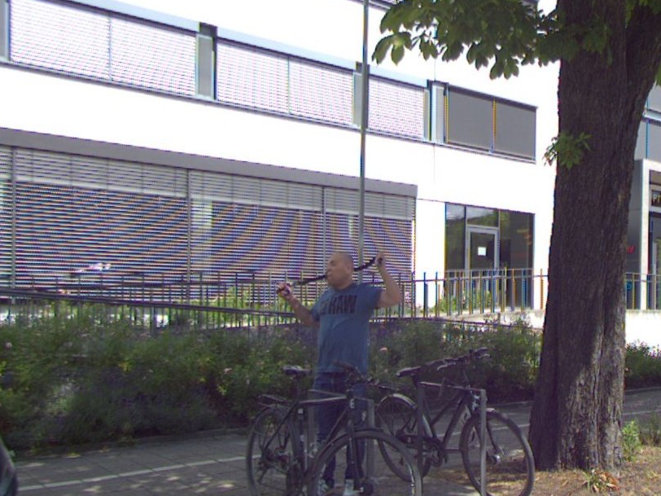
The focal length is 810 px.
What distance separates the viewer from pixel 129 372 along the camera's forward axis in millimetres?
9433

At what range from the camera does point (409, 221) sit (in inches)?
820

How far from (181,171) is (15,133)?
322 cm

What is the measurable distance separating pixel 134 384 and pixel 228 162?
961cm

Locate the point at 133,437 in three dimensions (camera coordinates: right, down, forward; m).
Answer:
(-2.02, 1.91, 8.63)

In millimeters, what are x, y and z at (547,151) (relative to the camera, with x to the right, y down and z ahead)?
(1788, -767, 6561)

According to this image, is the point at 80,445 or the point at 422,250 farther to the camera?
the point at 422,250

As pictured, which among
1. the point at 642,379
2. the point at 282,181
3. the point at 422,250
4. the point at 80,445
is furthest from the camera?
the point at 422,250

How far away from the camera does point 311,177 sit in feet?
63.0

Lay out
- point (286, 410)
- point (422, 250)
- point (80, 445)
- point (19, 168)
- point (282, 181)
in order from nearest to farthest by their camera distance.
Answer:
point (286, 410), point (80, 445), point (19, 168), point (282, 181), point (422, 250)

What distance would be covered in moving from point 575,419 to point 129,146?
1259cm

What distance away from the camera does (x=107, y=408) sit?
8516mm

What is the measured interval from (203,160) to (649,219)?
499 inches

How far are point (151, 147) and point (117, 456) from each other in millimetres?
10264

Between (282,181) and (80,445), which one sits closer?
(80,445)

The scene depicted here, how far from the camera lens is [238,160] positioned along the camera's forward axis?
59.9ft

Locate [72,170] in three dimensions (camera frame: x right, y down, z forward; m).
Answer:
(-4.85, -1.38, 16.42)

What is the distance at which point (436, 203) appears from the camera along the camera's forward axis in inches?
846

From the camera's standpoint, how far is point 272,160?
743 inches

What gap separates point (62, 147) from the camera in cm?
1624

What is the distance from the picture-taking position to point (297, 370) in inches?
218

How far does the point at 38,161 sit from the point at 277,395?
11.6 metres
